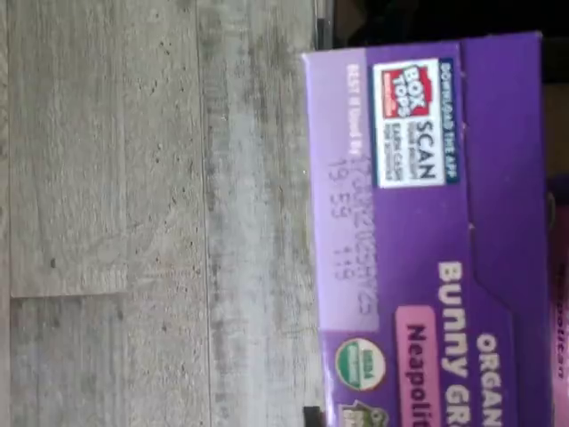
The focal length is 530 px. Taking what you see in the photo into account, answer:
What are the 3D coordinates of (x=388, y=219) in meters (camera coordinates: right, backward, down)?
(0.020, -0.110, -0.001)

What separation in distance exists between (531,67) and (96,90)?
0.35 metres

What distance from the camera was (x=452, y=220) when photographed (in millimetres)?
107

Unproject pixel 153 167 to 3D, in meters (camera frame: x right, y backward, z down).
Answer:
(-0.101, -0.389, -0.040)

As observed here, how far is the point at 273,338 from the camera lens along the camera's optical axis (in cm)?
37.7

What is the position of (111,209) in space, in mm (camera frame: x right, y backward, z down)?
(-130, -388, -10)

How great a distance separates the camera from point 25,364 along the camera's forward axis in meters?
0.38

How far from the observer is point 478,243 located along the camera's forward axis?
107mm

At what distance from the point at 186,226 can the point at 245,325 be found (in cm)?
8.2

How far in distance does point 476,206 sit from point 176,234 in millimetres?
304

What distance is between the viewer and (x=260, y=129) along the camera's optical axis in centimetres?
38.9

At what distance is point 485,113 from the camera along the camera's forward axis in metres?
0.10

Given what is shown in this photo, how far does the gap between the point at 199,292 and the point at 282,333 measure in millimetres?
66

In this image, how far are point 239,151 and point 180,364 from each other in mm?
157

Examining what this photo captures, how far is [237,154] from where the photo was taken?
38.8 centimetres

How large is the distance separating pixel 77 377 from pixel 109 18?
0.26 meters

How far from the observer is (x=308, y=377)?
0.38 m

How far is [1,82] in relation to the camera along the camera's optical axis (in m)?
0.40
